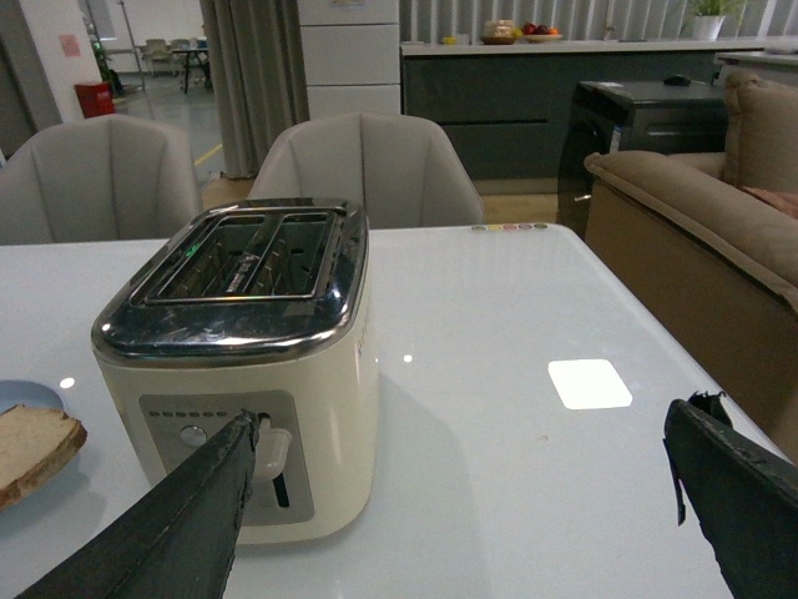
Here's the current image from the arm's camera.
Operator: If the toaster seen at (245, 315) is tapped gently on its left side as the camera sees it, so it shifts a bit, are the bread seen at (40, 439) and the toaster seen at (245, 315) closer together or further apart afterwards?
Robot: further apart
Operator: Is it untrue that the bread seen at (40, 439) is not right of the toaster seen at (245, 315)?
Robot: no
Operator: Cropping away the upper part of the picture bit by bit, which of the bread seen at (40, 439) or the toaster seen at (245, 315) is the last to remain?
Robot: the bread
